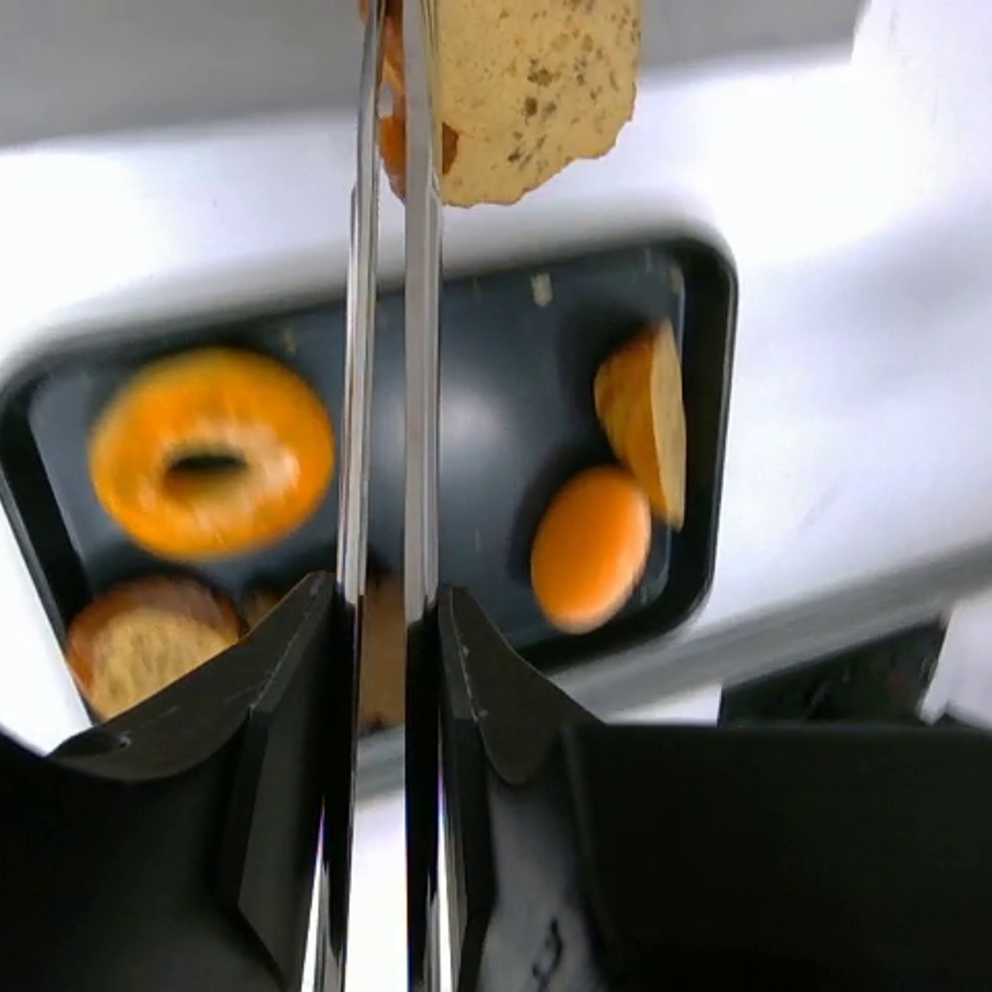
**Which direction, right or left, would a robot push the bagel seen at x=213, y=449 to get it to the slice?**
right

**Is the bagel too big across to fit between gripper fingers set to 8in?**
no

